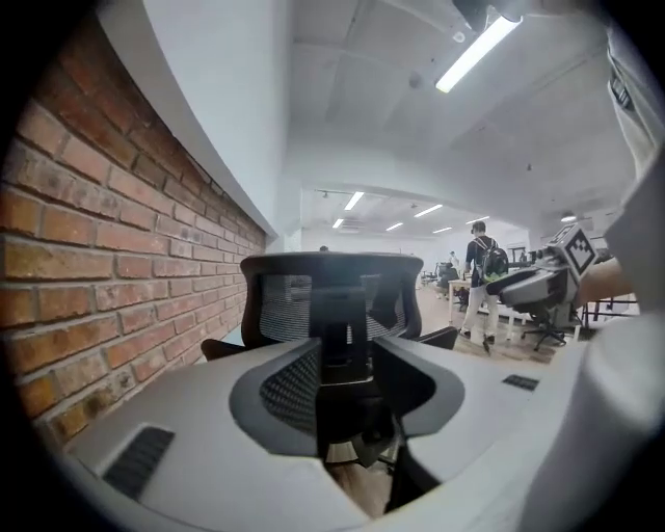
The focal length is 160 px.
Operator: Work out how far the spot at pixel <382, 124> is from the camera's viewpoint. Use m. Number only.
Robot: 1.87
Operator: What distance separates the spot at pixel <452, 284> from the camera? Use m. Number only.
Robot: 2.45
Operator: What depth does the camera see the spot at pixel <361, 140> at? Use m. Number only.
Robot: 1.81
